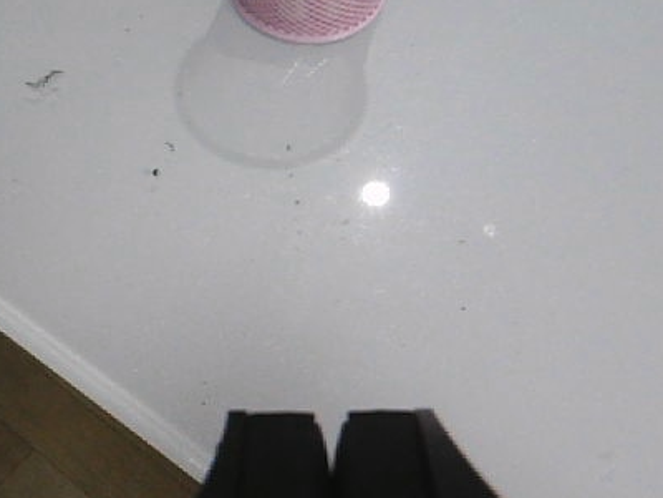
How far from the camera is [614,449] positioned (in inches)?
12.65

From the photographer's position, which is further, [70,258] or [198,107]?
[198,107]

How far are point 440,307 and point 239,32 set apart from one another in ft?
0.577

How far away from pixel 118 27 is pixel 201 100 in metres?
0.062

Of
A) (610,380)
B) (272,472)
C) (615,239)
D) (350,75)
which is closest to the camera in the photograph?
(272,472)

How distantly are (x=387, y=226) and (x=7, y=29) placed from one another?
212 mm

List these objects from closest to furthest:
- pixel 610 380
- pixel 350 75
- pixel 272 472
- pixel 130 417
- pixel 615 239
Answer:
1. pixel 272 472
2. pixel 130 417
3. pixel 610 380
4. pixel 615 239
5. pixel 350 75

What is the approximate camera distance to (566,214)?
0.373m

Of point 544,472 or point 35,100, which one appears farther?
point 35,100

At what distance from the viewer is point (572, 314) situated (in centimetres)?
34.9

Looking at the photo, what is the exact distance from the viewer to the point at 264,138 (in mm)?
381

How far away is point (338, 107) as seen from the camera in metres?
0.394

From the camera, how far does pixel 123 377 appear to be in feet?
1.045

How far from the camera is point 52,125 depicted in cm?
37.6

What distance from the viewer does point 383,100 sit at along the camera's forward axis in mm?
398

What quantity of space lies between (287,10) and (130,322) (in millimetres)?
169

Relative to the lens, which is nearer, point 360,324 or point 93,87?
point 360,324

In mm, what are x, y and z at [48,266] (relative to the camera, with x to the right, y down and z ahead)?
(-118, 7, 340)

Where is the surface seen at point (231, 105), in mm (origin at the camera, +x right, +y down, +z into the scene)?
(-48, -68, 389)

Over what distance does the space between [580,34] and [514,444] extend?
0.224m

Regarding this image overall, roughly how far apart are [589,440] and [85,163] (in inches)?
9.61

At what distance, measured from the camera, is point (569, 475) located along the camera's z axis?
31.5 cm

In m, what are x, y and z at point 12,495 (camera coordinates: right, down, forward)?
(-0.414, 0.319, 1.057)
